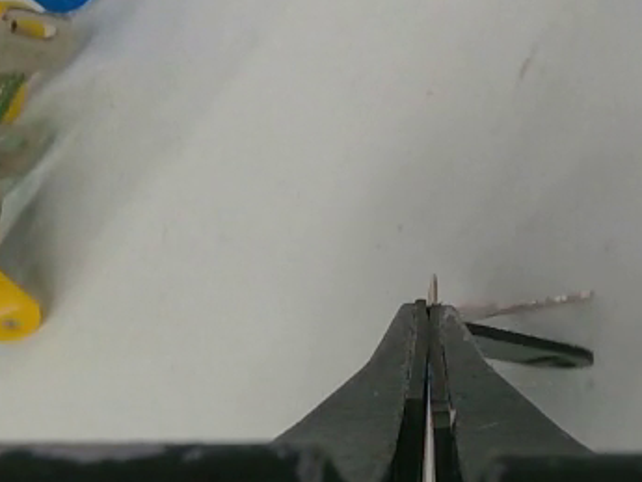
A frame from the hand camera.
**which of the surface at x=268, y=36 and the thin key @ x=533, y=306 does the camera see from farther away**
The surface at x=268, y=36

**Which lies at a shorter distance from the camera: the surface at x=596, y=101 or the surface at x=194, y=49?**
The surface at x=596, y=101

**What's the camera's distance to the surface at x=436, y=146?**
20.9 centimetres

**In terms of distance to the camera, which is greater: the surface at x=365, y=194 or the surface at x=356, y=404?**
The surface at x=365, y=194

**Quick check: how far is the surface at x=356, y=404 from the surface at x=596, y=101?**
13.9 centimetres

